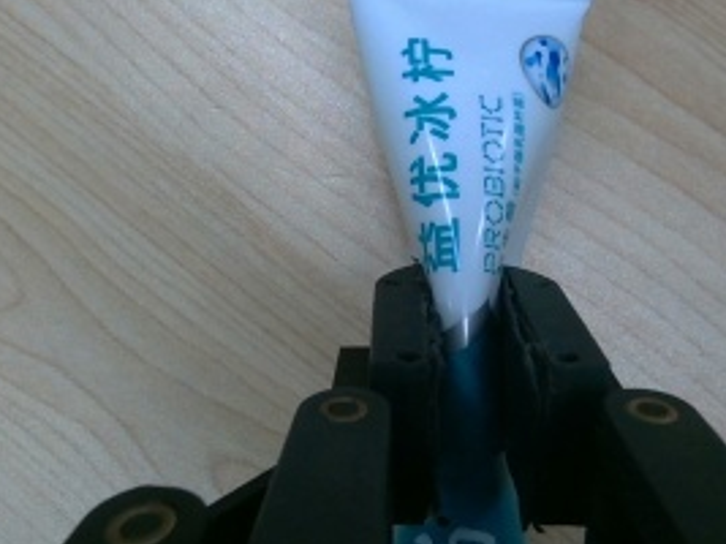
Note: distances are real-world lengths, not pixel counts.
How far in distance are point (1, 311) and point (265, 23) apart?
0.082 m

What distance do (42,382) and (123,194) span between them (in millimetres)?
42

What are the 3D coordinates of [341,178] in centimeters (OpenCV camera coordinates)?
(-0.4, -1.9, 12.4)

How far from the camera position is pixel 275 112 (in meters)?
0.126

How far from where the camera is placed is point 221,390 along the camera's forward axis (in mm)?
124

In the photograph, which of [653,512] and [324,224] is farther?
[324,224]

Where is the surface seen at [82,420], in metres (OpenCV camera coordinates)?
(-0.057, 0.031, 0.126)

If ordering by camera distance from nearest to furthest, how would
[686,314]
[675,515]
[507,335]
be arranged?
[675,515] < [507,335] < [686,314]

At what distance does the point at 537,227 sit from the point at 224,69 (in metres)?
0.073

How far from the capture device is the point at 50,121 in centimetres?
13.0

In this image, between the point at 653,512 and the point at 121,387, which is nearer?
the point at 653,512

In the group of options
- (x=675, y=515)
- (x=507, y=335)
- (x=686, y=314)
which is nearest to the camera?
(x=675, y=515)

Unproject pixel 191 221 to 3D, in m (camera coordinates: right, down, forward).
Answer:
(-0.035, -0.010, 0.126)

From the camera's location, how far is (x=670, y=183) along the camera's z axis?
11.8 cm

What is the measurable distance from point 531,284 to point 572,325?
12 mm

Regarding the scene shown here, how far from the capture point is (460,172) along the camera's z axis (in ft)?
0.271

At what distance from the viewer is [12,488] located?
0.415ft

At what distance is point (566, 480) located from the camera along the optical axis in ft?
0.245

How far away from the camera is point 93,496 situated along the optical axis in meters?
0.125

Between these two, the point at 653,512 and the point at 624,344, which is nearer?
the point at 653,512

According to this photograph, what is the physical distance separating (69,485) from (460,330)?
0.091 m

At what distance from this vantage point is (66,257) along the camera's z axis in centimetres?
12.8

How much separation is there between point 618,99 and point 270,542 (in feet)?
0.359
